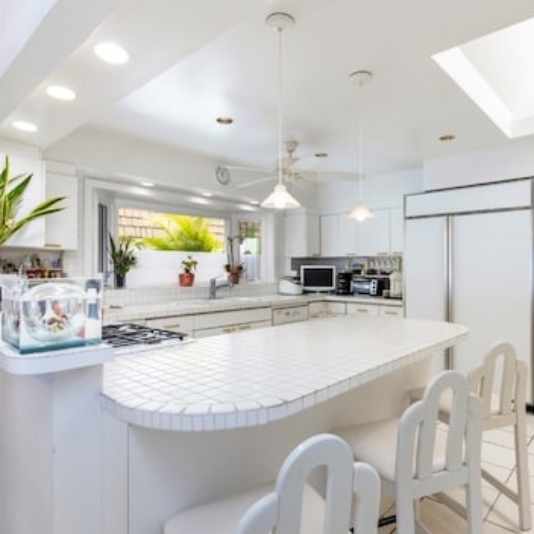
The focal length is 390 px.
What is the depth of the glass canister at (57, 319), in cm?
108.4
